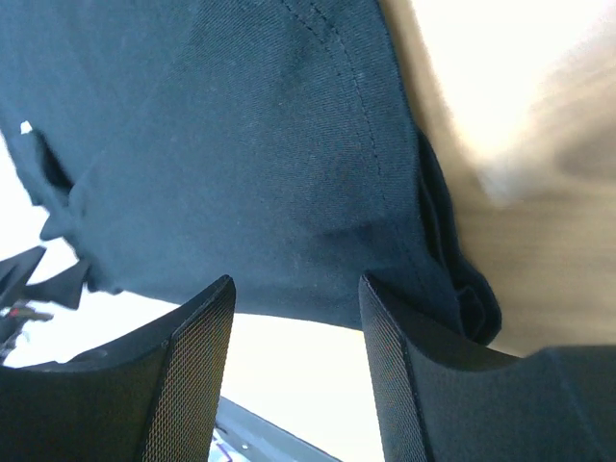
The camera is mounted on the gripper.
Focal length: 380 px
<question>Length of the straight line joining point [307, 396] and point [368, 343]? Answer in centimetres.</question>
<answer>14.8</answer>
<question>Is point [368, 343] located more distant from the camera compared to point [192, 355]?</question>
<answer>Yes</answer>
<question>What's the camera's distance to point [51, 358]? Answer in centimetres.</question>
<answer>74.9</answer>
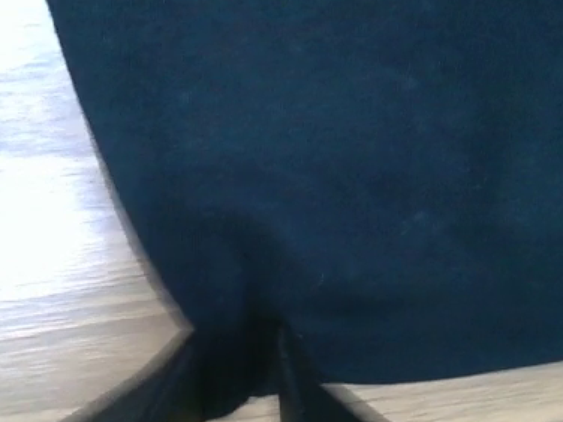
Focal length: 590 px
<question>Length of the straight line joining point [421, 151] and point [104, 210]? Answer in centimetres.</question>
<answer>7.4</answer>
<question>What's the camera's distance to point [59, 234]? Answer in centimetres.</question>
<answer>13.6</answer>
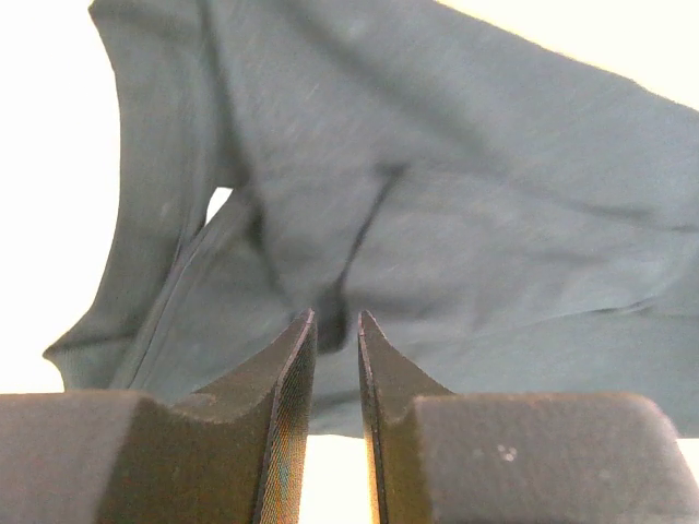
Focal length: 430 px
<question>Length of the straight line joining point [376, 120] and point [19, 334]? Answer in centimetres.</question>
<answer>16.3</answer>
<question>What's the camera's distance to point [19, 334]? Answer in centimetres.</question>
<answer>16.1</answer>
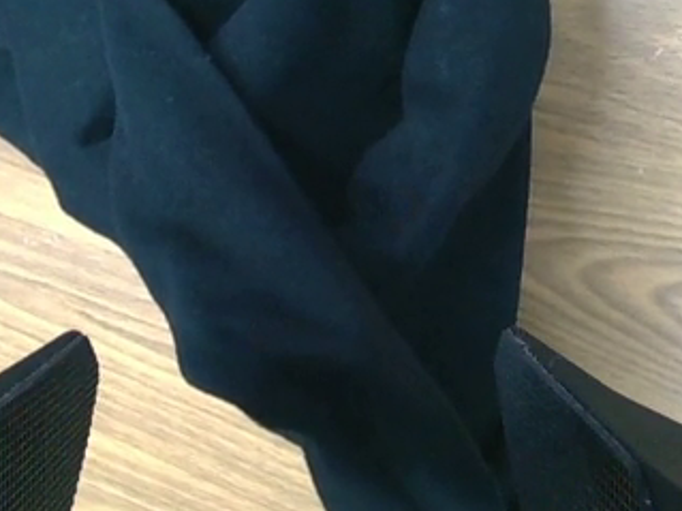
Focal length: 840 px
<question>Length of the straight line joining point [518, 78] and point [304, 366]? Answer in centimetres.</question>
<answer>7.8</answer>
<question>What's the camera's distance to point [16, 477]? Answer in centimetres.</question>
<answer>11.2</answer>
